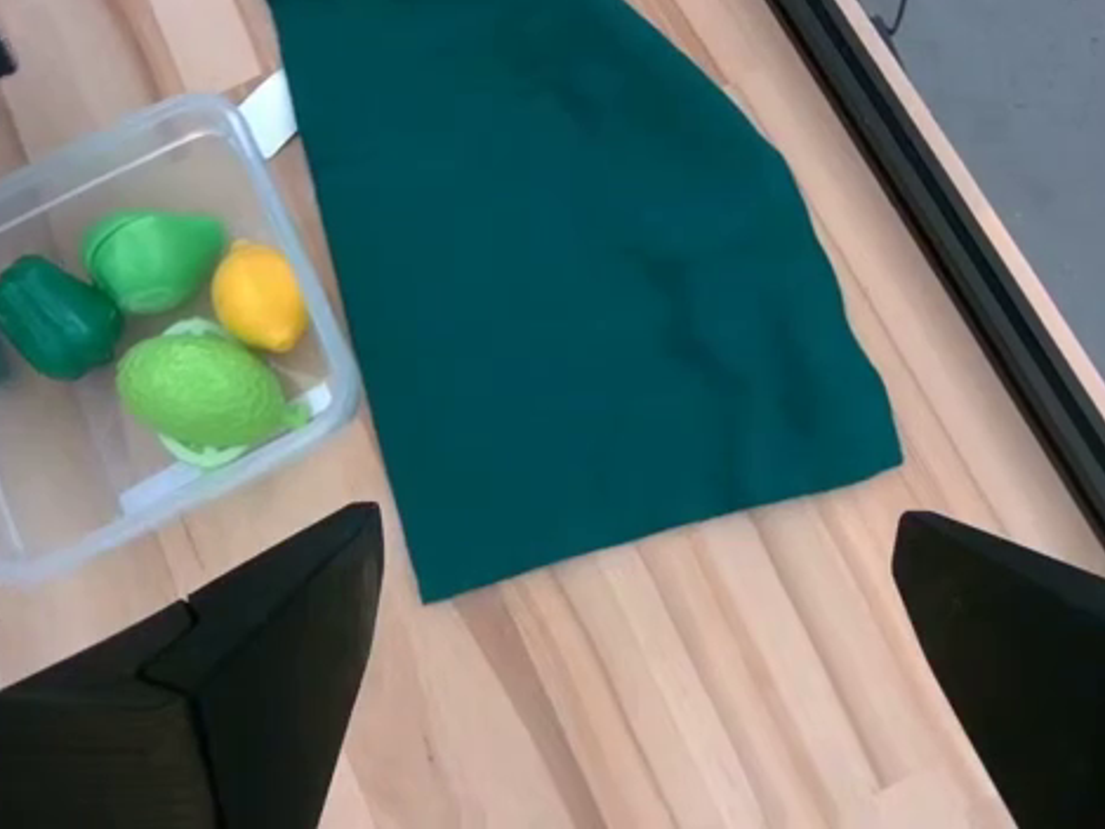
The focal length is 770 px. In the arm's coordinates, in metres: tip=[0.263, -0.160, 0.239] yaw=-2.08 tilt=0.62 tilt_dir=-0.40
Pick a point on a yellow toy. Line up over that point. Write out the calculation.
Yellow toy: pixel (255, 290)
Spot straight below the gripper: (625, 590)
Error right in the picture: about -0.162 m
Error up in the picture: about 0.127 m
Picture right, in the arm's axes = (cos(yaw), sin(yaw)) = (cos(-2.08), sin(-2.08)) = (-0.487, -0.873)
Picture up, in the arm's axes = (-sin(yaw), cos(yaw)) = (0.873, -0.487)
Move = error right * picture right + error up * picture up = -0.162 * (-0.487, -0.873) + 0.127 * (0.873, -0.487) = (0.190, 0.080) m
Goal = tip + move = (0.263, -0.160) + (0.190, 0.080) = (0.453, -0.080) m
Distance to move = sqrt(0.190^2 + 0.080^2) = 0.206 m
Lined up before the move (within 0.02 m)? 0.206 >= 0.02, so no
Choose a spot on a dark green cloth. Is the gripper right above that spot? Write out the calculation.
Dark green cloth: pixel (623, 382)
Spot straight below the gripper: (625, 590)
Error right in the picture: about 0.000 m
Error up in the picture: about 0.095 m
Picture right, in the arm's axes = (cos(yaw), sin(yaw)) = (cos(-2.08), sin(-2.08)) = (-0.487, -0.873)
Picture up, in the arm's axes = (-sin(yaw), cos(yaw)) = (0.873, -0.487)
Move = error right * picture right + error up * picture up = 0.000 * (-0.487, -0.873) + 0.095 * (0.873, -0.487) = (0.083, -0.046) m
Goal = tip + move = (0.263, -0.160) + (0.083, -0.046) = (0.346, -0.206) m
Distance to move = sqrt(0.083^2 + (-0.046)^2) = 0.095 m
Lined up (within 0.02 m)? 0.095 >= 0.02, so no
